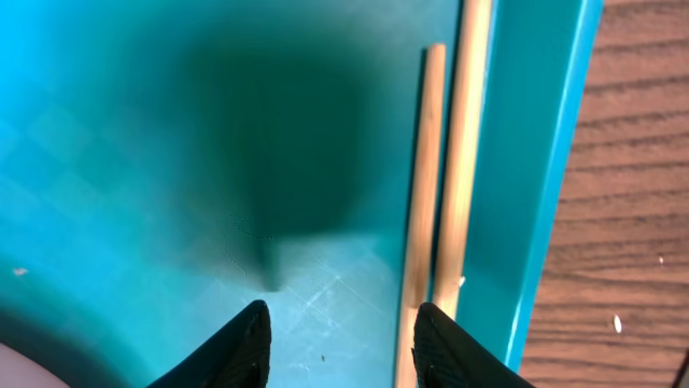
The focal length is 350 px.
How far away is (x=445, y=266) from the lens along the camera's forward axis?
0.343 ft

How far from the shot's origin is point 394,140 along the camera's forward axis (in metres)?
0.095

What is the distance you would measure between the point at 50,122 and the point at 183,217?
40 mm

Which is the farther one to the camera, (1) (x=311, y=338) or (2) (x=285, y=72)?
(1) (x=311, y=338)

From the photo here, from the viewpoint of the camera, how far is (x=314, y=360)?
4.60 inches

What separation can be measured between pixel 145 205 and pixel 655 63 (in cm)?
14.6

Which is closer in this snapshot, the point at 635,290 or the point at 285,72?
the point at 285,72

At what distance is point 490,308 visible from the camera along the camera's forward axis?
104 mm

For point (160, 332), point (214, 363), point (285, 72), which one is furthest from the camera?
point (160, 332)

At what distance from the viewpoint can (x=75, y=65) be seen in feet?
0.278

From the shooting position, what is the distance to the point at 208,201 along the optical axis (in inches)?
3.84

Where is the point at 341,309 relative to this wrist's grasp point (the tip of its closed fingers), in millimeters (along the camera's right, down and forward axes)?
(0, 2, 17)

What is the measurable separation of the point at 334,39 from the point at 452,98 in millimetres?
34

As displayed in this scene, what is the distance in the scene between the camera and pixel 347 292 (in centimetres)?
10.9

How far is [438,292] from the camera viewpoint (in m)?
0.108

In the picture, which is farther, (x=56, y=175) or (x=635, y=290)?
(x=635, y=290)

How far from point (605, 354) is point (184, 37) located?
0.558 feet

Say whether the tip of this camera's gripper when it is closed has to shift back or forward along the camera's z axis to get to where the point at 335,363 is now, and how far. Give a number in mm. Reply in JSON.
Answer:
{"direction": "forward", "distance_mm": 23}

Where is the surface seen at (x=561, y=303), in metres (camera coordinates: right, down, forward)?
(0.075, 0.038, 0.118)

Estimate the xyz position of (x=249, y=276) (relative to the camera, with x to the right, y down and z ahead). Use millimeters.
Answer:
(-28, 25, 106)

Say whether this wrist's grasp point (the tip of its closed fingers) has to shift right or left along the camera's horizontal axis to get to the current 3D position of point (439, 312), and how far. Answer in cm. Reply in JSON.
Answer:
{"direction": "right", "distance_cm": 2.4}

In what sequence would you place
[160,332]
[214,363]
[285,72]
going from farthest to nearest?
[160,332] > [285,72] > [214,363]

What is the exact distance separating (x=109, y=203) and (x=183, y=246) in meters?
0.023

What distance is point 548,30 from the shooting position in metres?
0.077

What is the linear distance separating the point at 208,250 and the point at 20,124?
0.185 feet

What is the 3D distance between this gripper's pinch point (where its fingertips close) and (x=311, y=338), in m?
0.025

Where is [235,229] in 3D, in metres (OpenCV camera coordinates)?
(-0.031, 0.010, 0.101)
